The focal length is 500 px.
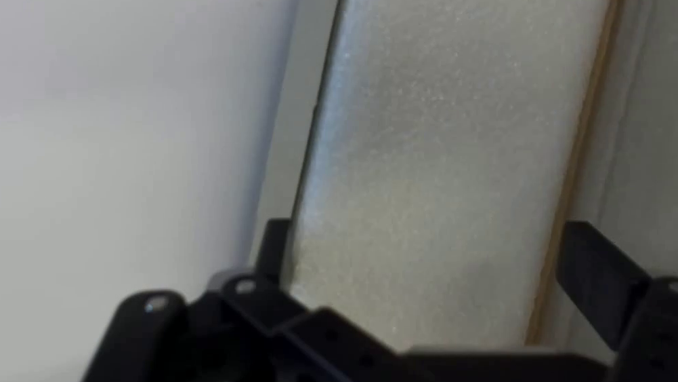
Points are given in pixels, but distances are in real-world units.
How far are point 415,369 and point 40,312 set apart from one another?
0.185 metres

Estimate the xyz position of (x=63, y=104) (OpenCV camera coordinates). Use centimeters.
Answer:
(-11.0, -3.5, 19.6)

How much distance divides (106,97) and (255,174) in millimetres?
68

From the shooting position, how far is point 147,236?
0.211m

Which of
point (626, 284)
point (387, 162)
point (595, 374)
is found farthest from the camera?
point (387, 162)

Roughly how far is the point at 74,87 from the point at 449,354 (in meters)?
0.177

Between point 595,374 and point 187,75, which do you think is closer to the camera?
point 595,374

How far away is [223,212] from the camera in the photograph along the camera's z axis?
0.218 metres

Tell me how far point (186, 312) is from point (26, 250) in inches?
5.11

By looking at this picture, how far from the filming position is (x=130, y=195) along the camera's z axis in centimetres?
20.7

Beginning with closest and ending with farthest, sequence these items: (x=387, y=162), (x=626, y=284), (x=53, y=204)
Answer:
(x=626, y=284) → (x=387, y=162) → (x=53, y=204)

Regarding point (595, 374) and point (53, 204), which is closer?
point (595, 374)

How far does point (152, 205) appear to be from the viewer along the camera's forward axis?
210 millimetres

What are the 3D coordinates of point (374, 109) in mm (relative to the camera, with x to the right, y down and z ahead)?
(12, -28, 169)

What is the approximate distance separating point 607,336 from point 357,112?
0.098m

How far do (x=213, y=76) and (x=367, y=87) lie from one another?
0.252 feet

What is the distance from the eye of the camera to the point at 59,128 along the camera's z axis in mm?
197

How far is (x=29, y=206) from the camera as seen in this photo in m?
0.198

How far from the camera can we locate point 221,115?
21.3 cm

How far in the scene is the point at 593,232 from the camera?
0.146m

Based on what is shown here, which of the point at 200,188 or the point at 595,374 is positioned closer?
the point at 595,374

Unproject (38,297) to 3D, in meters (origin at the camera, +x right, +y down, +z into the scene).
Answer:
(-0.124, 0.044, 0.204)

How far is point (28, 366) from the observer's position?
0.206 metres
